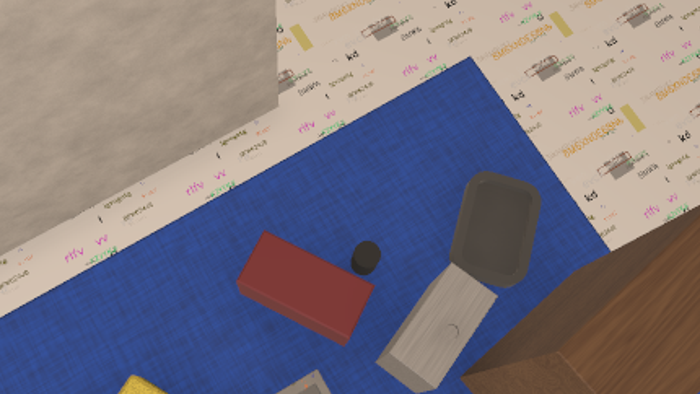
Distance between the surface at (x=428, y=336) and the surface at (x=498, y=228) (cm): 12.8
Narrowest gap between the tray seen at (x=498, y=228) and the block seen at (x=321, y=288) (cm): 6.4
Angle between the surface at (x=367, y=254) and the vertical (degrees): 89
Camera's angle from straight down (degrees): 16
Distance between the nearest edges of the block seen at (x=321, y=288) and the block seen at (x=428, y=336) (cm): 2.4
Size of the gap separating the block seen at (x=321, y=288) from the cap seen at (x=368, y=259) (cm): 1.2
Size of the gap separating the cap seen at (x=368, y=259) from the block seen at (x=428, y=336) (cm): 3.7
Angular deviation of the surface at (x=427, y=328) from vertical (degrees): 90
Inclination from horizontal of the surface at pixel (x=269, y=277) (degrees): 0
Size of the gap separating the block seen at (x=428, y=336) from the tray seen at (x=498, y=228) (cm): 1.8
